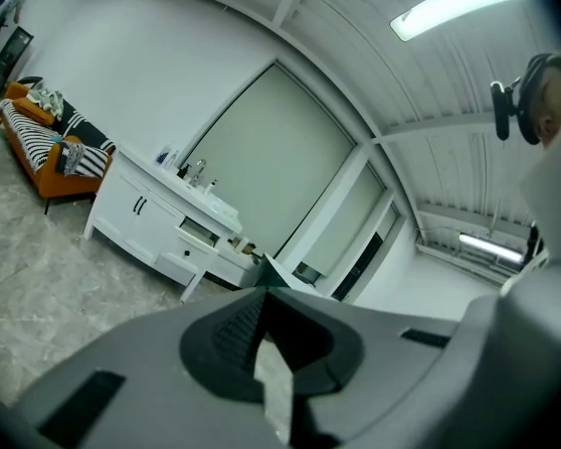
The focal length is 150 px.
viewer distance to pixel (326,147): 179 centimeters.
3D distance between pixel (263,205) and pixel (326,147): 111 centimeters.
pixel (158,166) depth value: 97 centimeters.
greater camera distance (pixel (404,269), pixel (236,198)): Pixel (404,269).
